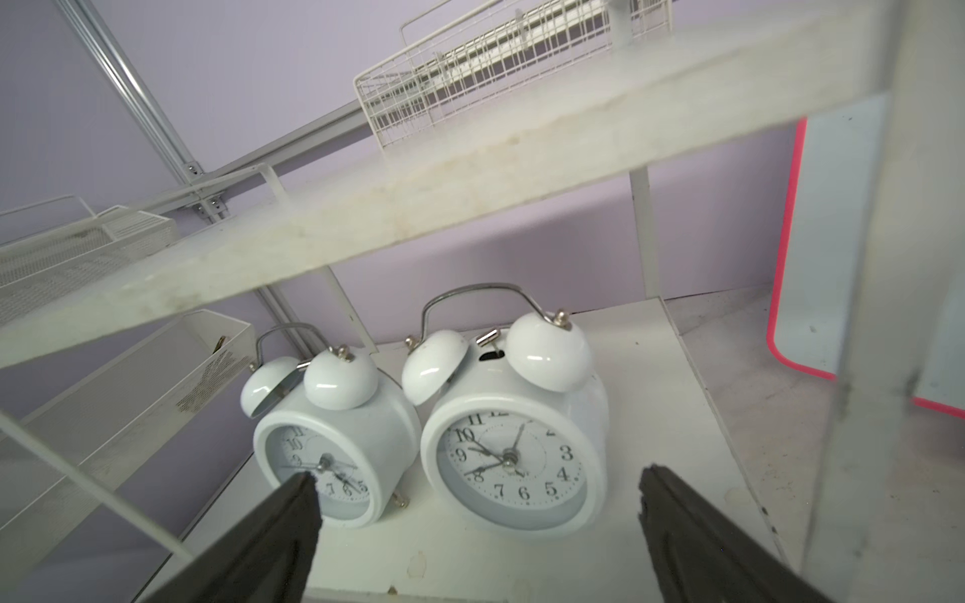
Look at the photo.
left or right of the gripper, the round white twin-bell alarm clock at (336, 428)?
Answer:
left
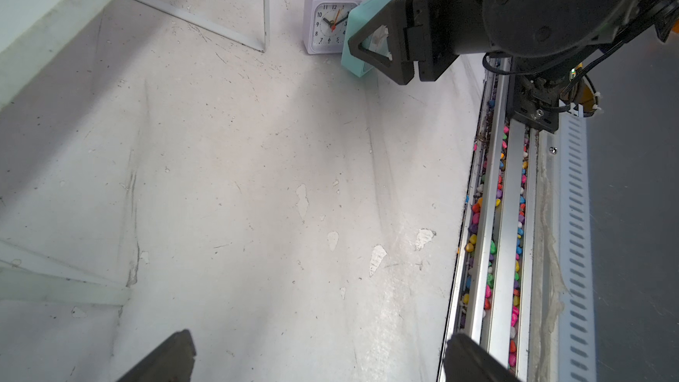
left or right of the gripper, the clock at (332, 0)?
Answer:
right
